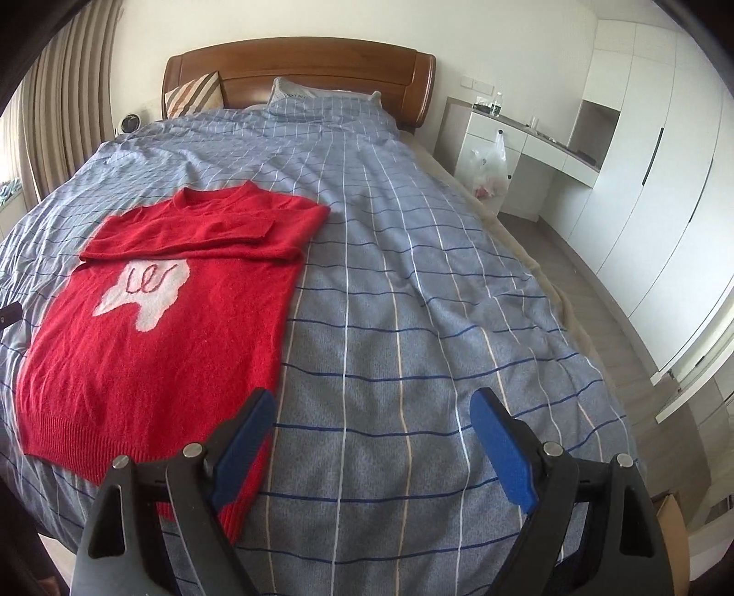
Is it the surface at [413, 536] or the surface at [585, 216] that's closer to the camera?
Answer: the surface at [413, 536]
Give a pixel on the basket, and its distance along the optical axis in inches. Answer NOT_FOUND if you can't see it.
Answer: NOT_FOUND
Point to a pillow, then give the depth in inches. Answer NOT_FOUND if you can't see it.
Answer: [284, 89], 45.4 in
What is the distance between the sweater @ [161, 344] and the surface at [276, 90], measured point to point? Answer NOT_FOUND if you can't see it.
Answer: about 64.6 in
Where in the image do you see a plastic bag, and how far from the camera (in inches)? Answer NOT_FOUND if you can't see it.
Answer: [489, 168], 55.0 in
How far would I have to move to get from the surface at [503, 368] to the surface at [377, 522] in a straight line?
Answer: about 7.1 in
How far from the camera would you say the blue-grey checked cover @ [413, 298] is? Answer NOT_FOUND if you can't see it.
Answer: about 12.0 in
